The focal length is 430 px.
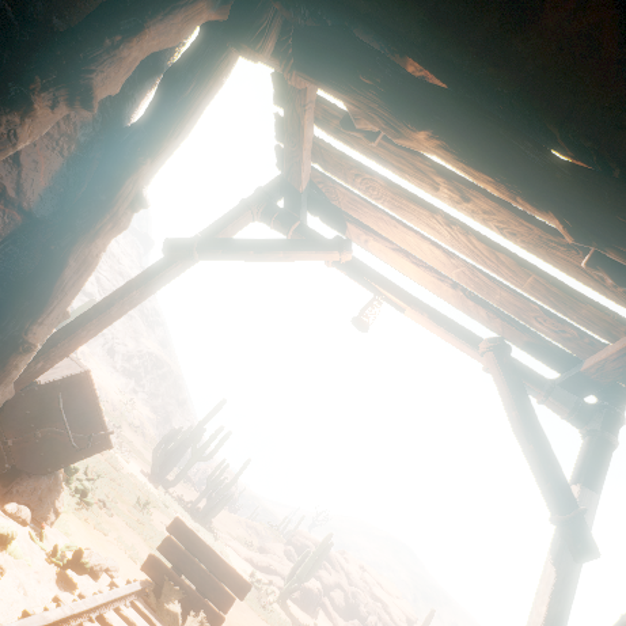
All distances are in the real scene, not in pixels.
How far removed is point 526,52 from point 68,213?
3.39 meters

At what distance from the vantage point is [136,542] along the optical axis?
8.97m

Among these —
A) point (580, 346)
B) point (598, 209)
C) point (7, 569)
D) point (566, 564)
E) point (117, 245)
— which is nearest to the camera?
point (598, 209)

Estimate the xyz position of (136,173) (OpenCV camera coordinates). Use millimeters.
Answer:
(-1393, -1097, 3457)

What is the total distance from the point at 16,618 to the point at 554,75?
183 inches

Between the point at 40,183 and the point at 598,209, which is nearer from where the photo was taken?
the point at 598,209

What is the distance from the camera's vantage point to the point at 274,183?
19.0ft

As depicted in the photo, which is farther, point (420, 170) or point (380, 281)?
point (380, 281)

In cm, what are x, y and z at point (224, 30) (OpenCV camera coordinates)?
(-64, -204, 321)

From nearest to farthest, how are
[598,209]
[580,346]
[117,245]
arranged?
[598,209]
[580,346]
[117,245]

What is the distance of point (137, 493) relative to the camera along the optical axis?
1389 cm

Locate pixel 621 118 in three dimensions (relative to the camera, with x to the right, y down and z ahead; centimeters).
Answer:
(176, -110, 252)

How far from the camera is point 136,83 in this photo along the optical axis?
355 cm

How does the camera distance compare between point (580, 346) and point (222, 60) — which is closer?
point (222, 60)

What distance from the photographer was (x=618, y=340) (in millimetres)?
3929

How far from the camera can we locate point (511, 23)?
2.52m

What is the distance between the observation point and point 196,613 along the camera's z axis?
4616 millimetres

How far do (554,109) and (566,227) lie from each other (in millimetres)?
722

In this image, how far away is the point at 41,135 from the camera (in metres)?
2.70

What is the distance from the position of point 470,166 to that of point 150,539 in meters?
10.5

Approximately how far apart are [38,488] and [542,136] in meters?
5.80

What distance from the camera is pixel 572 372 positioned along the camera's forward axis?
4.46 meters

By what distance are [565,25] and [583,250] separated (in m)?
1.77
